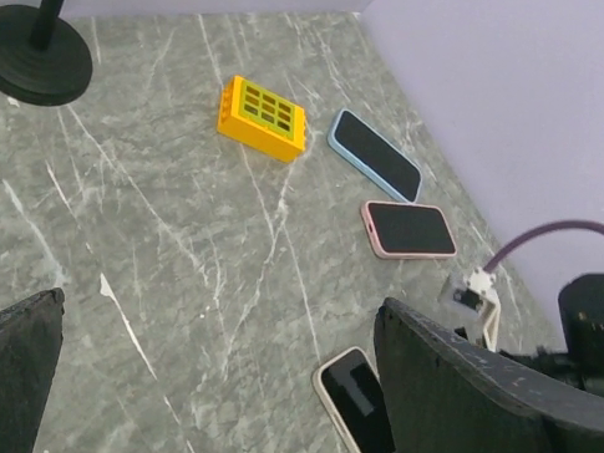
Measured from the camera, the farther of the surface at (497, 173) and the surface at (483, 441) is the surface at (497, 173).
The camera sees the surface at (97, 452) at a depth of 37.6 cm.
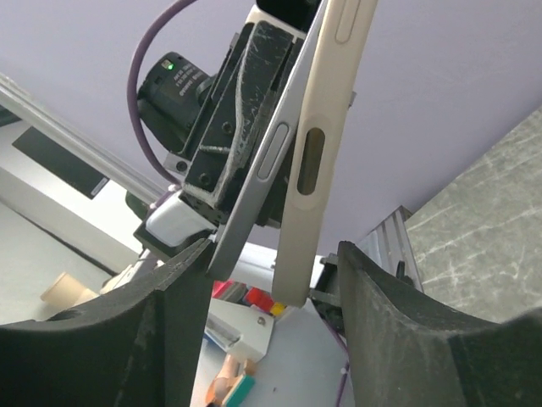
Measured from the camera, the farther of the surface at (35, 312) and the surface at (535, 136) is the surface at (35, 312).
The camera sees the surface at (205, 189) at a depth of 19.5 cm.
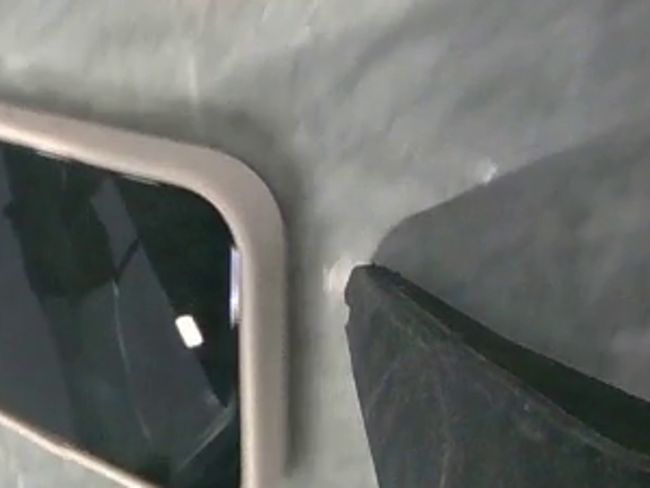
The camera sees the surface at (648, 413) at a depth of 9.7 cm.
